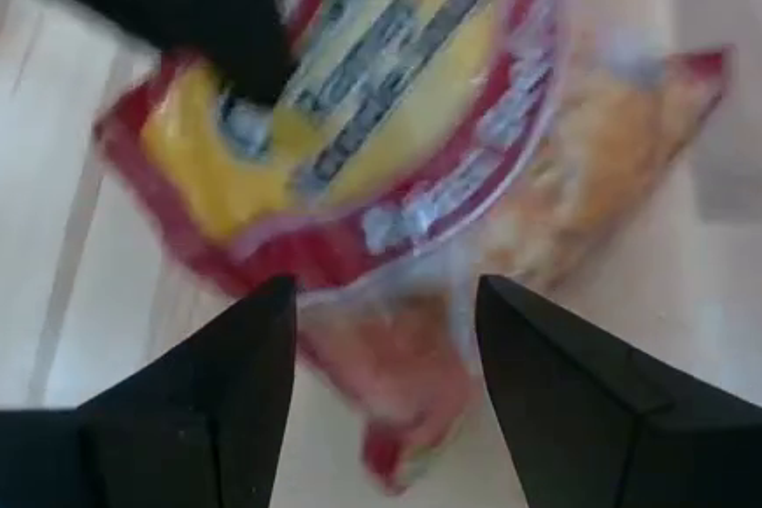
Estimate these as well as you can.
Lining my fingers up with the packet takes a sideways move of 1.6 centimeters to the right.
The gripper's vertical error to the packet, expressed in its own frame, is 3.0 centimeters up.
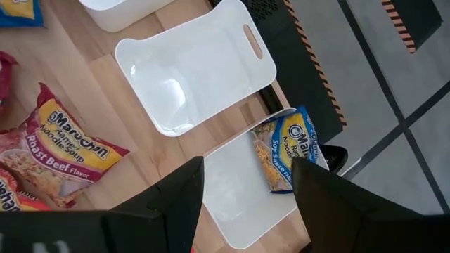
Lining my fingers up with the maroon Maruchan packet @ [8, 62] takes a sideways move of 29.5 centimeters to the left.
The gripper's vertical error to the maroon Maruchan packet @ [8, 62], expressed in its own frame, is 3.3 centimeters up.
